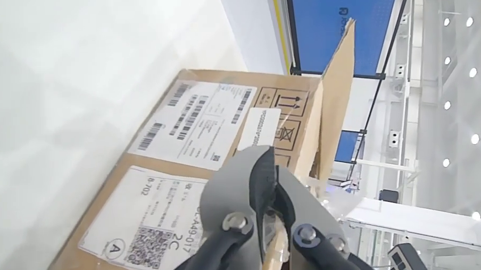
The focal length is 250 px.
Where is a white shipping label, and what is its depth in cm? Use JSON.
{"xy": [194, 127], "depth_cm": 23.5}
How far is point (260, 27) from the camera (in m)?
2.07
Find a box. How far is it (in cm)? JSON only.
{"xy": [140, 227], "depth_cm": 19.1}
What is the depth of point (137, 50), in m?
0.23
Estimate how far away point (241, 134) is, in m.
0.22
